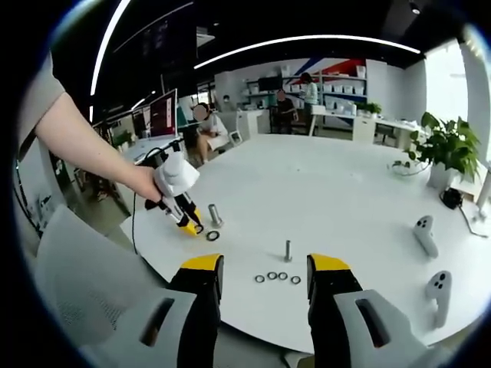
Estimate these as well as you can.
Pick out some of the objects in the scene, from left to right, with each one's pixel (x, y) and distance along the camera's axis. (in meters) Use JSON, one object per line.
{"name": "computer monitor", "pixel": [163, 109], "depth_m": 0.683}
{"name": "black ring", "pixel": [212, 235], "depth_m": 0.386}
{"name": "metal bolt", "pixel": [217, 222], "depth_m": 0.404}
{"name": "computer monitor", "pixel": [275, 83], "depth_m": 3.566}
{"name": "metal bolt", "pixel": [288, 257], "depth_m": 0.298}

